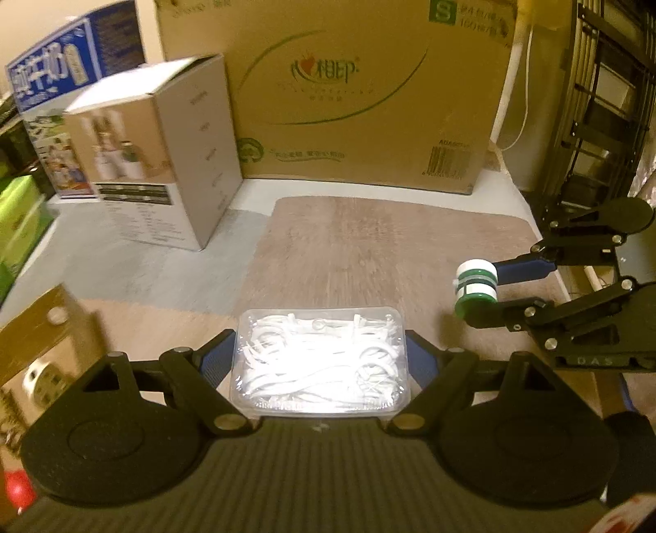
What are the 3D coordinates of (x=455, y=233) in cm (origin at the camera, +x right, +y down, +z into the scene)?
(15.9, -3.2, 33.8)

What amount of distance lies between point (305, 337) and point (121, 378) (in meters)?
0.086

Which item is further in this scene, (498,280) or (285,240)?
(285,240)

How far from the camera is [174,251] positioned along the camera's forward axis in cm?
31.6

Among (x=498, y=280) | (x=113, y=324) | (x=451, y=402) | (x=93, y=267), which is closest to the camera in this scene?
(x=451, y=402)

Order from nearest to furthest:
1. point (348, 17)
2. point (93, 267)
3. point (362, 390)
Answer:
point (362, 390) → point (348, 17) → point (93, 267)

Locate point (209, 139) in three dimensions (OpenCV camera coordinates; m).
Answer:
(-0.115, -0.126, 0.286)

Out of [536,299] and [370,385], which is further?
[536,299]

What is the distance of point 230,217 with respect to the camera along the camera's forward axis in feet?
1.153

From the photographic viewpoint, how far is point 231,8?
0.746 ft

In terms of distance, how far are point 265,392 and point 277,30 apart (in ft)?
1.042

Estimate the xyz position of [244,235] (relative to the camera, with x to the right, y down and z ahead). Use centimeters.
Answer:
(-8.4, -2.8, 33.3)

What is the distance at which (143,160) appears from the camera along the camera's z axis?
0.752 feet

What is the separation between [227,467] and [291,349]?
0.090m

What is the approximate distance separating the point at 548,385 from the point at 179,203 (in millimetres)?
297

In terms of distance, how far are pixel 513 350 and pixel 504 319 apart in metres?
0.116

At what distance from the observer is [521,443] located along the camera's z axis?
0.147 feet

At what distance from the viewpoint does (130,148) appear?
220 mm

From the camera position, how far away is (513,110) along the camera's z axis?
655 millimetres

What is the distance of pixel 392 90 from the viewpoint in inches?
11.39

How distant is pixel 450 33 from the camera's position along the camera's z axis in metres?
0.225

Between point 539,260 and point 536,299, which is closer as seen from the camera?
point 536,299
